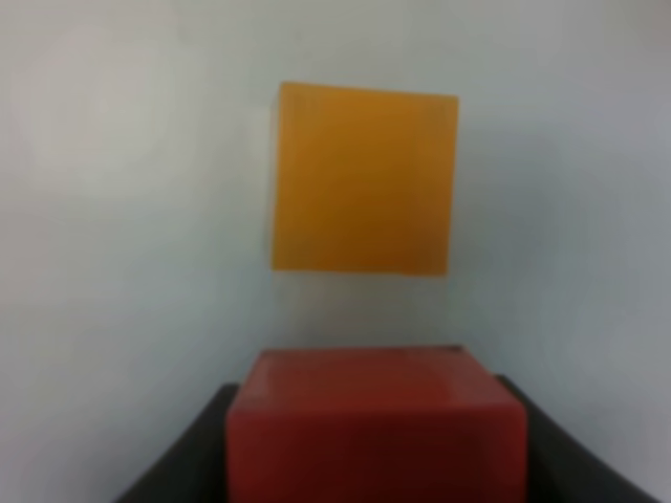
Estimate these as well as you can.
<question>Give the depth of the point at [568, 172] relative to the camera.
A. 19 cm
B. 11 cm
C. 3 cm
D. 6 cm</question>
<answer>A.</answer>
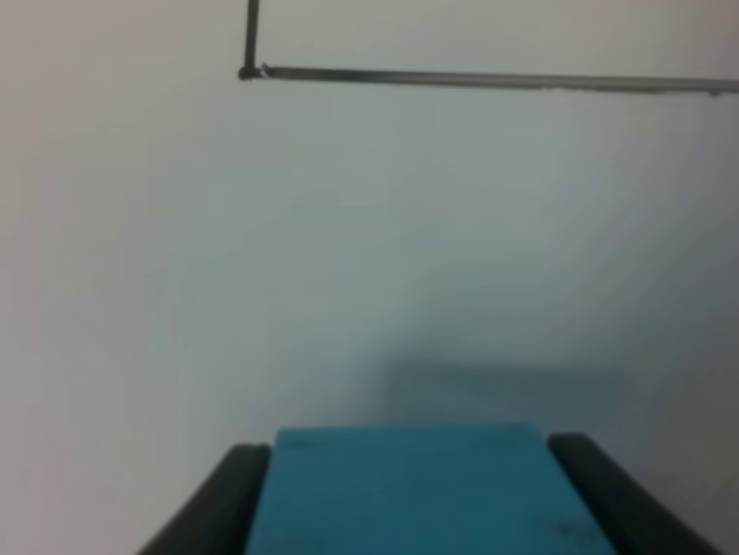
<question>Give the depth of the point at [288, 167] relative to the camera.
A. 11 cm
B. 18 cm</question>
<answer>B.</answer>
